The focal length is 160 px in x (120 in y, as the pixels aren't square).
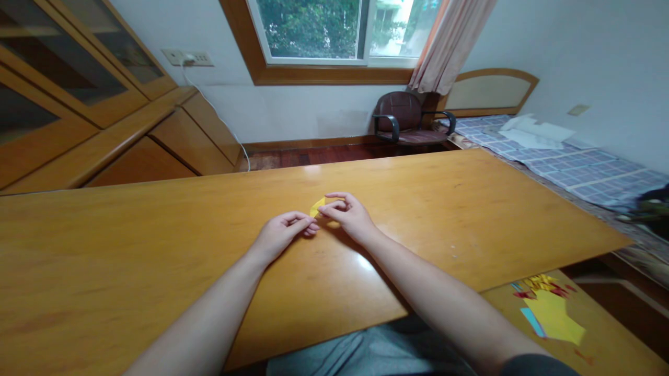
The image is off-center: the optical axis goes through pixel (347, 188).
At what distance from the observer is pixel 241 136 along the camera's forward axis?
151.9 centimetres

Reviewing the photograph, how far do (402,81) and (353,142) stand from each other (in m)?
0.811

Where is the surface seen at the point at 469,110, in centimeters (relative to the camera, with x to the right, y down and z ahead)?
(138.3, -116.7, 185.1)

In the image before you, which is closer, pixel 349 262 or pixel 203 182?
pixel 349 262

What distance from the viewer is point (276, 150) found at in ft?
5.663

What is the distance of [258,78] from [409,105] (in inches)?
48.84

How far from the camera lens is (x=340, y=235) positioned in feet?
1.175

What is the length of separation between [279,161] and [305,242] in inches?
59.52

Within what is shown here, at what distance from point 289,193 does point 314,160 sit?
1.327 meters

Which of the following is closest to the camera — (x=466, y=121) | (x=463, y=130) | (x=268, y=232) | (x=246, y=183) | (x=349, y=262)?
(x=268, y=232)

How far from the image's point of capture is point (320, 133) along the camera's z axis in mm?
1724

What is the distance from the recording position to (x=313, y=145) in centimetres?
179.2

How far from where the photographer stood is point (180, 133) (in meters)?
0.873

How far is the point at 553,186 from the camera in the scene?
37.95 inches

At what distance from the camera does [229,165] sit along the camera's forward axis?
1359 millimetres

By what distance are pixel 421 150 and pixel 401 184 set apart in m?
1.746

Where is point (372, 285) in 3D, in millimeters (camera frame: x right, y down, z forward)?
(44, 232, 290)

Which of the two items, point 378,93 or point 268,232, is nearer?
point 268,232

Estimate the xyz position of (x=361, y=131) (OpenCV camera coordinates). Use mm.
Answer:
(143, -820, 1779)

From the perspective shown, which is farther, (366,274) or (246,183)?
(246,183)

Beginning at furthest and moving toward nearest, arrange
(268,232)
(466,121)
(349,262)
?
(466,121) > (349,262) > (268,232)

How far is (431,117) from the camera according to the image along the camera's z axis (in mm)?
1561

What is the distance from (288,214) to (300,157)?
1531mm
